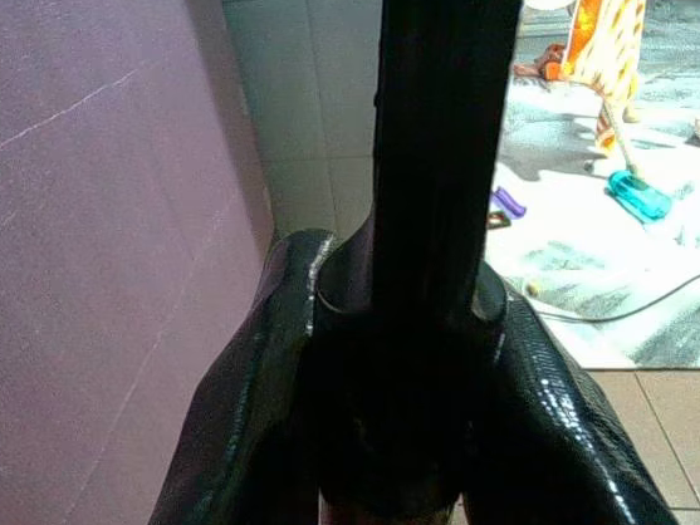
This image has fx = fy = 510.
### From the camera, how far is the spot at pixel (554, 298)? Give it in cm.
118.0 cm

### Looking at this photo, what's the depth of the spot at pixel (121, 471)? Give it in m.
0.323 m

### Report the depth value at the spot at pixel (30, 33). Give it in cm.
27.5 cm

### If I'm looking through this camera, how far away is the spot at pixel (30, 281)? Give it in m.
0.264 m

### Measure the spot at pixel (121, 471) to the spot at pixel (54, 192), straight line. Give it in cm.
17.6 cm

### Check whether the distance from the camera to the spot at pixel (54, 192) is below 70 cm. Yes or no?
Yes

